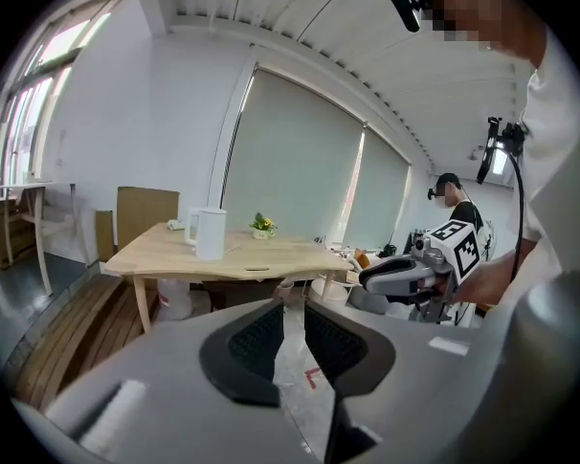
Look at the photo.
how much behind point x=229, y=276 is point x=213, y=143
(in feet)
1.6ft
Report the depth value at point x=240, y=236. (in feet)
3.7ft
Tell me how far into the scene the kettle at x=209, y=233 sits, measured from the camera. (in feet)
2.0ft
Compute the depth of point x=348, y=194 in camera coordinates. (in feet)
6.7ft
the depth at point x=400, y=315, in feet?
4.9ft
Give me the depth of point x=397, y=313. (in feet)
5.0ft
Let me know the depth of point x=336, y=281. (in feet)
4.4ft
